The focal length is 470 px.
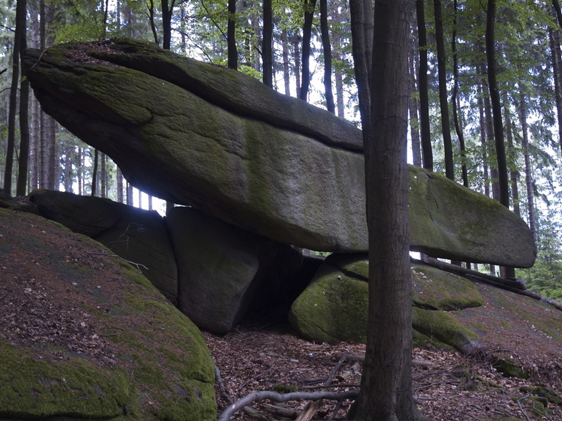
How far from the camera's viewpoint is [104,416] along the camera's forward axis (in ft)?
11.7

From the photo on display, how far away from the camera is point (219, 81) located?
8.60 m

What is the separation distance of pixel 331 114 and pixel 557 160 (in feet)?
96.6

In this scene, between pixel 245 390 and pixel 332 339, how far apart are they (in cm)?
275

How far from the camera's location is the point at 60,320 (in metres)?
4.48

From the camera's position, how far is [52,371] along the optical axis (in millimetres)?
3552

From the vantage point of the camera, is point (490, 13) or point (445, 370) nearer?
point (445, 370)

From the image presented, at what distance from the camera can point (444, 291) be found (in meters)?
9.07

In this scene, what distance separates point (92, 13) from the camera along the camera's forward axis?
13447 millimetres

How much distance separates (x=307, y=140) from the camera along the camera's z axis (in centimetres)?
939

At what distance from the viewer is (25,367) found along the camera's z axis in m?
3.42

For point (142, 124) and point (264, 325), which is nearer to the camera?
point (142, 124)

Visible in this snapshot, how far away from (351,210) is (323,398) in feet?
16.4

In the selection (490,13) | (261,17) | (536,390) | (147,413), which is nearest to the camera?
(147,413)

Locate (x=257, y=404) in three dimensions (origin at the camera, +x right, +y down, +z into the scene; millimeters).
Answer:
(-262, 2144, 5186)

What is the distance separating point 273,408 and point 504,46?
19.7m

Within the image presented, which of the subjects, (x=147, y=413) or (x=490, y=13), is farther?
(x=490, y=13)

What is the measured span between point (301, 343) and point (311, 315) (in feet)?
1.92

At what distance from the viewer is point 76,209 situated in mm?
8894

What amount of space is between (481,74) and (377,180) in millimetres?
13248

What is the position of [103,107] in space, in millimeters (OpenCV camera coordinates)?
(-2949, -1707, 7729)

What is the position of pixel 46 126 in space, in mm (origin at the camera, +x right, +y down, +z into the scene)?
(-7952, -2859, 15736)

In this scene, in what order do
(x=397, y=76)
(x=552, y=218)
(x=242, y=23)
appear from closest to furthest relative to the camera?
(x=397, y=76) → (x=242, y=23) → (x=552, y=218)
